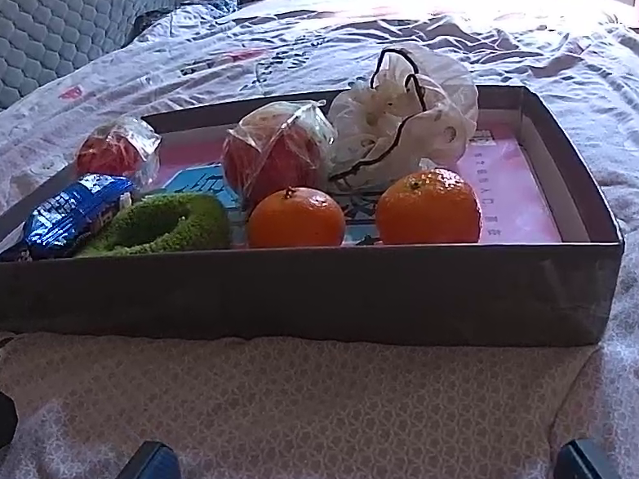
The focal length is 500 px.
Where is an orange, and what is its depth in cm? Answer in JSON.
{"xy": [432, 205], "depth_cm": 17.0}
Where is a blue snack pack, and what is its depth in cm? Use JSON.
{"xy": [87, 205], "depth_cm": 20.0}
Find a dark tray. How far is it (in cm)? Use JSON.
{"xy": [427, 293], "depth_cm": 15.4}
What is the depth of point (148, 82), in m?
0.53
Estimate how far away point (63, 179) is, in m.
0.28
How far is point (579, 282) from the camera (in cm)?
14.4
